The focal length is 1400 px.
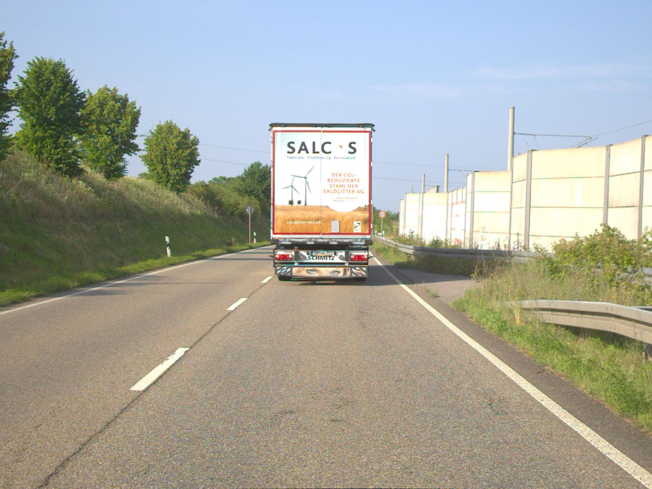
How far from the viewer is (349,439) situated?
32.8 ft

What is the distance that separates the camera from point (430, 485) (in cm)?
827

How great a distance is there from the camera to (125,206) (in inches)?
2753

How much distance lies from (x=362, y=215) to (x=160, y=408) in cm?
2290

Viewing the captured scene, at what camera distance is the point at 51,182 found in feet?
190

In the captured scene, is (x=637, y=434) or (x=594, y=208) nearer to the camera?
(x=637, y=434)

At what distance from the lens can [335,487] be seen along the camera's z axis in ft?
26.6

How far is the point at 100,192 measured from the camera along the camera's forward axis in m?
66.6

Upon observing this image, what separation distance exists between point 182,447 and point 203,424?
3.37 ft

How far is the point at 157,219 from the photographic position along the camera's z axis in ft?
249

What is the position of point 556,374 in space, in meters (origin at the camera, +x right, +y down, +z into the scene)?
(2.36, 1.32, 14.29)

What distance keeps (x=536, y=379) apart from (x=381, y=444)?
4488mm

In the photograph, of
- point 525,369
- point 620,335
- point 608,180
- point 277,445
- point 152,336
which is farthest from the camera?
point 608,180

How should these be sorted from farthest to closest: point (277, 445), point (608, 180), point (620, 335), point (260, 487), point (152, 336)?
1. point (608, 180)
2. point (152, 336)
3. point (620, 335)
4. point (277, 445)
5. point (260, 487)

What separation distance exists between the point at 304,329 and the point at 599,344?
5402 mm

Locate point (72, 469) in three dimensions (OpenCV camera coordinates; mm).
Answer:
(-1573, 1388, 8690)

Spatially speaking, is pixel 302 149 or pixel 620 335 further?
pixel 302 149

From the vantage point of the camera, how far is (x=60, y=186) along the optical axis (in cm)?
5829

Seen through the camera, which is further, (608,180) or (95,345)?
(608,180)

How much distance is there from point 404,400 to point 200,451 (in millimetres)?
3251

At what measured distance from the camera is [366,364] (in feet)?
50.3

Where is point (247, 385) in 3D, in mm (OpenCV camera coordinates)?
(-745, 1328, 13218)

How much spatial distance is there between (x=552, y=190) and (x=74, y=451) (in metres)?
41.2
